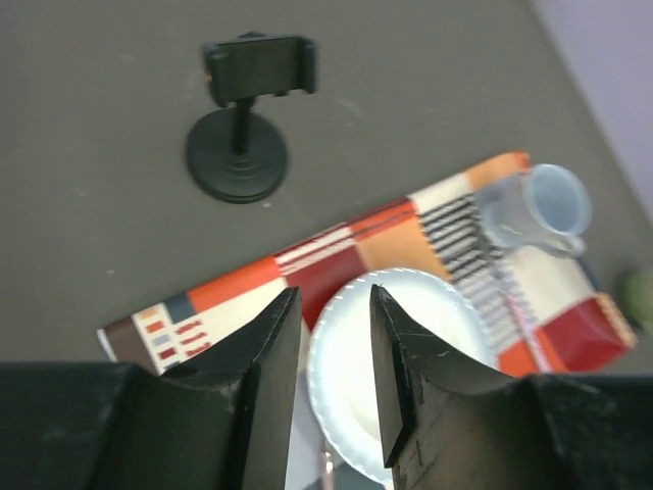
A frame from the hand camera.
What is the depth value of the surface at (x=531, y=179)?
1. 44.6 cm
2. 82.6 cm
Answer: 1
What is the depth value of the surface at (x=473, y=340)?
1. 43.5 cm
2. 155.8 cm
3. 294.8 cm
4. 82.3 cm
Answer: 1
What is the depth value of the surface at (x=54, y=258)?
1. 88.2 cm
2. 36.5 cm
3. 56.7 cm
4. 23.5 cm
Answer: 2
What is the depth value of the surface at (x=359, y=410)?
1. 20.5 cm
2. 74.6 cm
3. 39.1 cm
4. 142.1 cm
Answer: 3
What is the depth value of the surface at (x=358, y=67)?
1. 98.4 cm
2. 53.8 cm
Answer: 2
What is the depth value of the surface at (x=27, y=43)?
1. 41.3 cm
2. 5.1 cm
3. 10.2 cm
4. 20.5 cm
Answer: 1
